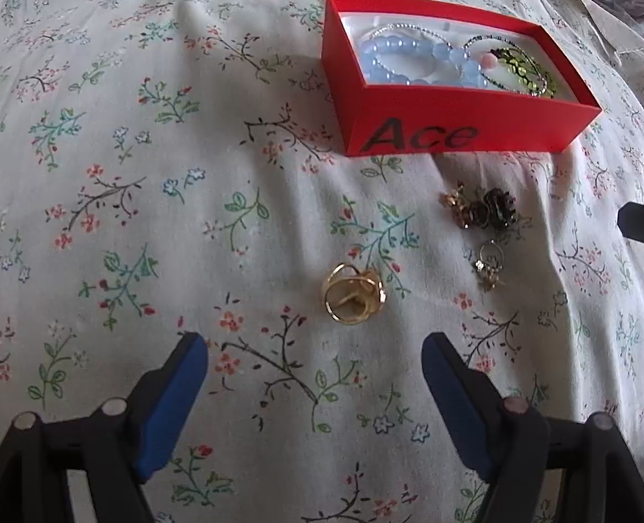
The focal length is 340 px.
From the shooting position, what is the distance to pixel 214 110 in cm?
17.7

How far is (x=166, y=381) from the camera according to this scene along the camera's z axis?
81 millimetres

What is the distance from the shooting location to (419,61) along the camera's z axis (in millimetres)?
173

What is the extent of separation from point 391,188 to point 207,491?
17.5 cm

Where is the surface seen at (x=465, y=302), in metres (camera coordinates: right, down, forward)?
(0.076, 0.022, 0.167)

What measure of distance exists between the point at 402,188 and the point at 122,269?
15.1 cm

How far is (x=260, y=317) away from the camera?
149 mm

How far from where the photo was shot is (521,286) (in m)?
0.169

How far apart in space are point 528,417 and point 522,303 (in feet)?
0.387

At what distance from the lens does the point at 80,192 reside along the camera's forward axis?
14.9 centimetres

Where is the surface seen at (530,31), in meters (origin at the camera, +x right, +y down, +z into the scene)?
(0.168, -0.180, 0.184)

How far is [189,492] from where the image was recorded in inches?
4.41

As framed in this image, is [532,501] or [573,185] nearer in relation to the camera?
[532,501]

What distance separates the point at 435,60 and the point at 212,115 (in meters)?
0.140

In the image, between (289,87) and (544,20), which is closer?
(289,87)

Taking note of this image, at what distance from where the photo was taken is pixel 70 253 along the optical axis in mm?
138

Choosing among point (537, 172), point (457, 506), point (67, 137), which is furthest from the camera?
point (537, 172)

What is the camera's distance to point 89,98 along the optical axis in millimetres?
169

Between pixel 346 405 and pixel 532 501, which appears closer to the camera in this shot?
pixel 532 501

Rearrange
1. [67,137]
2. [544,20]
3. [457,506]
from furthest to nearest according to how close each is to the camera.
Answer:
1. [544,20]
2. [67,137]
3. [457,506]

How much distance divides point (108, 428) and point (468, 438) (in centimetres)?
9.0

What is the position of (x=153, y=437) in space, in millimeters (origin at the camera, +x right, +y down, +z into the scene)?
(-40, 43, 66)

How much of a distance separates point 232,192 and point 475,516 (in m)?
0.210
